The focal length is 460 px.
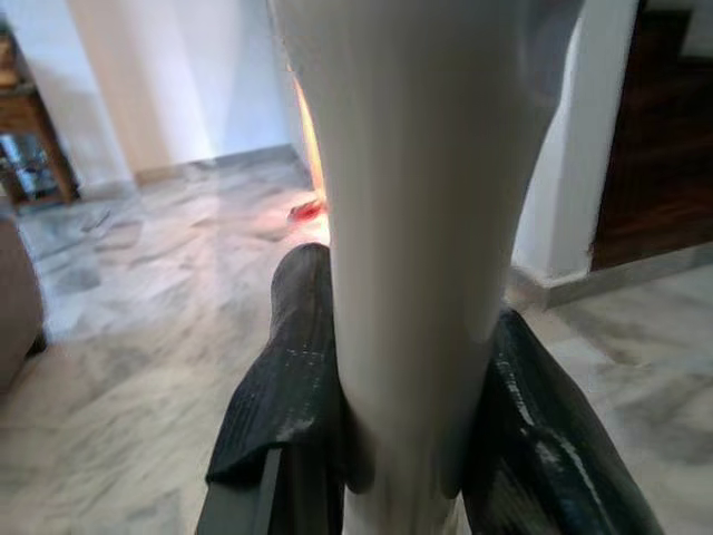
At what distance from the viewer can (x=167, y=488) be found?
95.8 centimetres

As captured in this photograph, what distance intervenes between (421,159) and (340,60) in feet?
0.055

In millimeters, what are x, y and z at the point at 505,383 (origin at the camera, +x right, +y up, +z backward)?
(20, -17, -63)

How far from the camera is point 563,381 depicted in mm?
66

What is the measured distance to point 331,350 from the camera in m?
0.065

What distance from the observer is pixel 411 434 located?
0.204 feet

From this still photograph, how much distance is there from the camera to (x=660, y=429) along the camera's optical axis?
94.0 centimetres

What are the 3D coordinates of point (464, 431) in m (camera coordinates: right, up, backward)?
(0.015, -0.024, -0.065)

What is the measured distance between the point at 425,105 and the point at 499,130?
0.038 feet

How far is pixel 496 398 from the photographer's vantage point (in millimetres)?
62

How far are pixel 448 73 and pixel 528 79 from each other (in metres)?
0.012

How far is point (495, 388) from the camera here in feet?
0.207

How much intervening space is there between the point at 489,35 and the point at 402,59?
0.010 m

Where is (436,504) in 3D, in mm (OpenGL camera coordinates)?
(12, -38, -71)

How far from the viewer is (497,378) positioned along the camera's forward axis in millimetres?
63

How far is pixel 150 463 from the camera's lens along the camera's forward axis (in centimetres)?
101.4

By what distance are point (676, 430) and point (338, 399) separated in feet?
3.745
